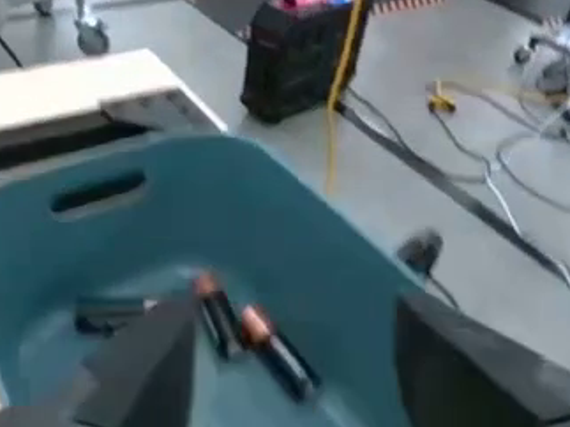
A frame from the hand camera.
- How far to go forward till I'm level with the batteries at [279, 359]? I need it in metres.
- 0.123 m ahead.
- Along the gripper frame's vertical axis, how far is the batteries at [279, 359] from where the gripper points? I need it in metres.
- Move 0.094 m down.
